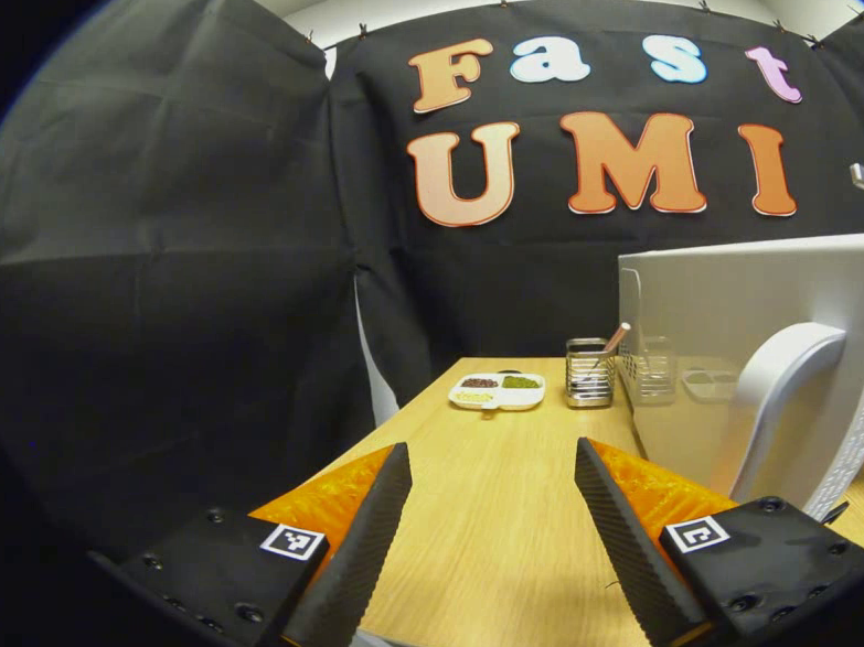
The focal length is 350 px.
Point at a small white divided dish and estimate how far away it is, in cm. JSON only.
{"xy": [498, 390], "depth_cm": 58.7}
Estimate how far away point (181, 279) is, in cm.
45.7
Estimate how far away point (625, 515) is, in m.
0.078
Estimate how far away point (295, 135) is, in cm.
78.9
